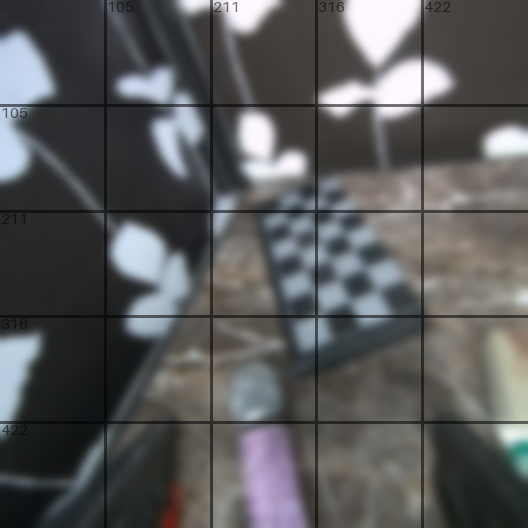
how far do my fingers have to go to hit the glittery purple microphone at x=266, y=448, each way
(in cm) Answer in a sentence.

The fingertips need to go 2.6 centimeters to the left, 13.9 centimeters down and 7.9 centimeters forward.

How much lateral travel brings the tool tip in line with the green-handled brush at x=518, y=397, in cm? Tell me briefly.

For the green-handled brush at x=518, y=397: 16.4 centimeters to the right.

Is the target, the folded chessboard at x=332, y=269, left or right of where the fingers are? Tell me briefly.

Looks like right.

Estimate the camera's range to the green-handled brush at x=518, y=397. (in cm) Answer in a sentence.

I'd estimate 22.2 centimeters.

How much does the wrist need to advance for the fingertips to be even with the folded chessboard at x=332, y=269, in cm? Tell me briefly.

Roughly 23.9 centimeters.

